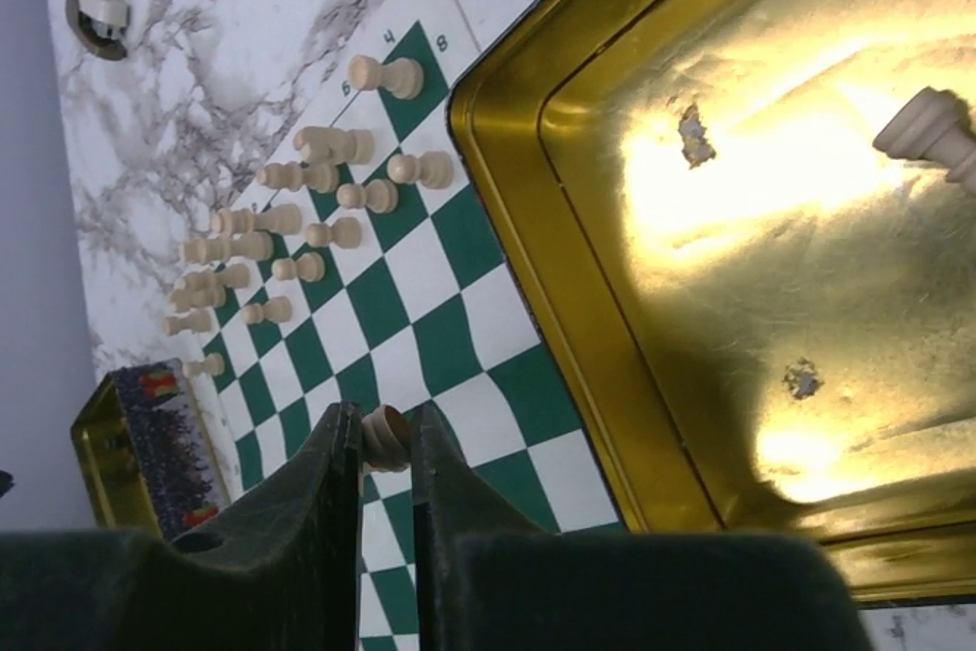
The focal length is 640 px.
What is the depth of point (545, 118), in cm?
22.9
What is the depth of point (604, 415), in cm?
18.5
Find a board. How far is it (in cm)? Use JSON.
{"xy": [411, 332], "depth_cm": 30.6}
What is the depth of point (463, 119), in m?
0.201
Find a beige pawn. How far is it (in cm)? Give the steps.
Position in the image: (397, 75)
Edges: (350, 68), (423, 82)
Size in the image = sqrt((423 - 350)^2 + (82 - 68)^2) = 74 px
True size: about 3.2 cm
Distance from the camera = focal length * true size / size in the image = 640 * 3.2 / 74 = 27.7 cm
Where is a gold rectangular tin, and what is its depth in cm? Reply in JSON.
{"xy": [777, 289], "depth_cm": 18.5}
